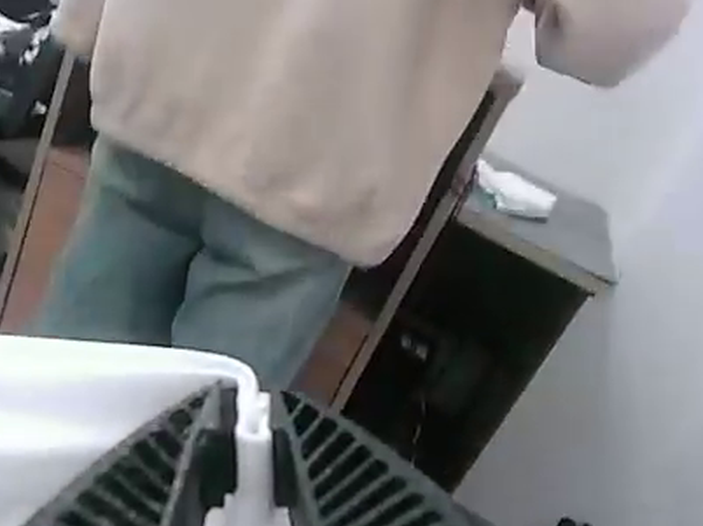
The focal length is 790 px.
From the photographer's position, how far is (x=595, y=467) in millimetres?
1540

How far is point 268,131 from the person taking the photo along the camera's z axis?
30.00 inches

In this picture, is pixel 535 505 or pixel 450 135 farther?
pixel 535 505

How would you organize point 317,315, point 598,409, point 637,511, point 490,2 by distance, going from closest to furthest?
point 490,2
point 317,315
point 637,511
point 598,409

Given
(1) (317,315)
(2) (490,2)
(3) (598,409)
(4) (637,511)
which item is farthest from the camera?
(3) (598,409)

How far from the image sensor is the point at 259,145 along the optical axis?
76.8cm

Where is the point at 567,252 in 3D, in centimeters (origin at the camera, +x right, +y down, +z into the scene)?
(37.3, -1.7, 140.9)

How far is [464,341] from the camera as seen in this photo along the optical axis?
156.7cm

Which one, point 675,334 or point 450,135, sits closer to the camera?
point 450,135

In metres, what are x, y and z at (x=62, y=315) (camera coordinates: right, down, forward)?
(-0.340, 0.061, 0.915)

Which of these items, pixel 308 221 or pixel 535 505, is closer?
pixel 308 221

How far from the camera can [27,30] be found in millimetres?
1731

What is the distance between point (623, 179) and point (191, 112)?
1.138 m

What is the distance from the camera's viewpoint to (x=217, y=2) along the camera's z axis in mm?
744

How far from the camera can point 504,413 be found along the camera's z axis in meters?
1.639

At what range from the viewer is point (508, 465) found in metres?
1.684

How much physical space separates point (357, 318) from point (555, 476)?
785 mm

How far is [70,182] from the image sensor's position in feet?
3.610

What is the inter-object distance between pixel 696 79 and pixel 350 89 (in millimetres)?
1076

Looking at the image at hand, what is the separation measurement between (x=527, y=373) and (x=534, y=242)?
12.80 inches

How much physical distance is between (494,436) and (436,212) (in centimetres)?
77.8

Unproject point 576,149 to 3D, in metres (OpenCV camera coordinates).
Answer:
(0.466, -0.235, 1.706)

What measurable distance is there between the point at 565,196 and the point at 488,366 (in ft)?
1.382
